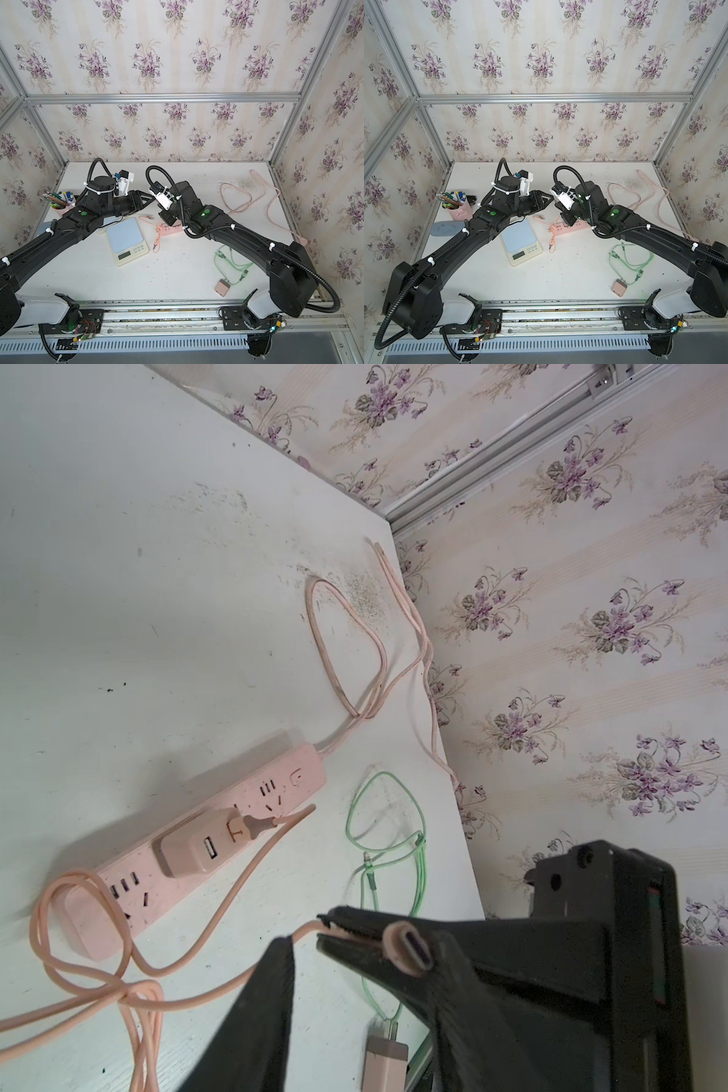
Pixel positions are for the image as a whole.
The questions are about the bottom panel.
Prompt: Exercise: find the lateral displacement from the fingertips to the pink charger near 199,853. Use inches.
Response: That's 3.8 inches left.

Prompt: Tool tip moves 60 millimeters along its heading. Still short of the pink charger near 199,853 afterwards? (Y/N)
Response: Y

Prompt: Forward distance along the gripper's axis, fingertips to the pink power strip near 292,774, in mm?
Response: 250 millimeters ahead.

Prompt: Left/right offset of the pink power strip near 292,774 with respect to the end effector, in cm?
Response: For the pink power strip near 292,774: 6.5 centimeters left.

